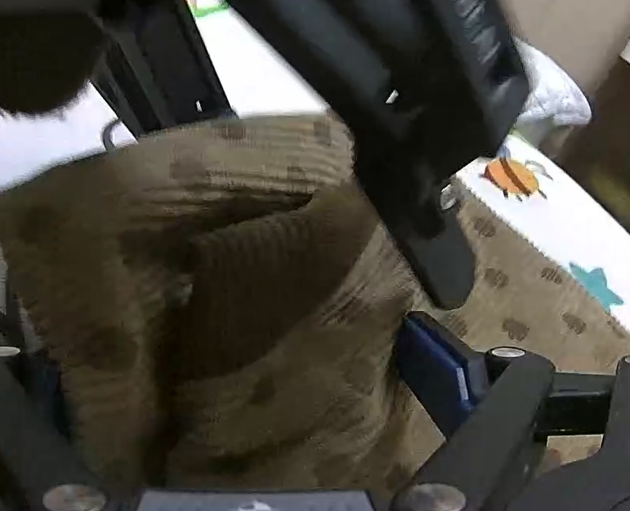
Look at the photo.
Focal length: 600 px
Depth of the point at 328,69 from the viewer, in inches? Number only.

4.2

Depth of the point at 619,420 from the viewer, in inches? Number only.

3.0

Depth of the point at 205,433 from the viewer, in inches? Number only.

5.1

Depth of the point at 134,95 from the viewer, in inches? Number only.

6.5

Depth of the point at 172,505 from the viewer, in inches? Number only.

2.3

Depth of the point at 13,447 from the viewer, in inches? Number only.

2.6

